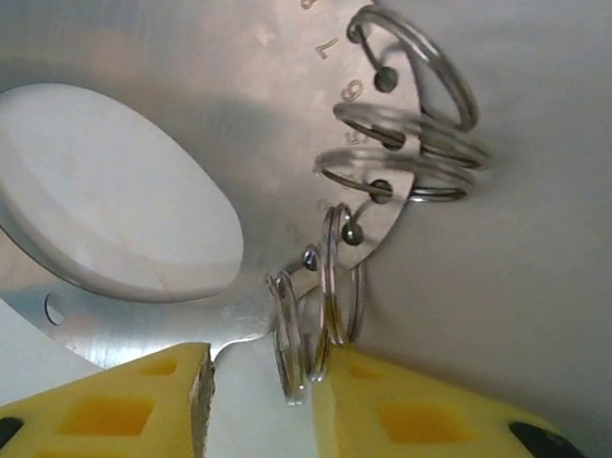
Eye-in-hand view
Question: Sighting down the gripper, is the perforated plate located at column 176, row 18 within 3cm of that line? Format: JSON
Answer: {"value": false}

